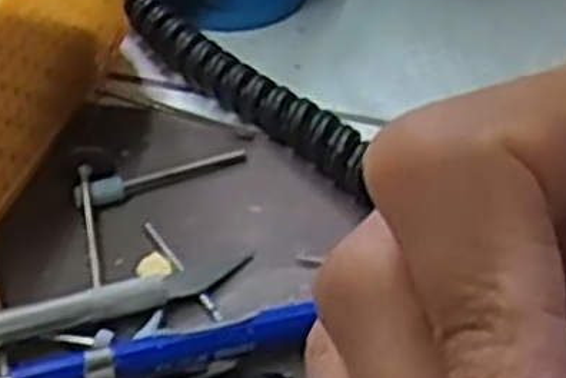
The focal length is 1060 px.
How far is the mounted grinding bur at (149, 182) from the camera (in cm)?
28.8
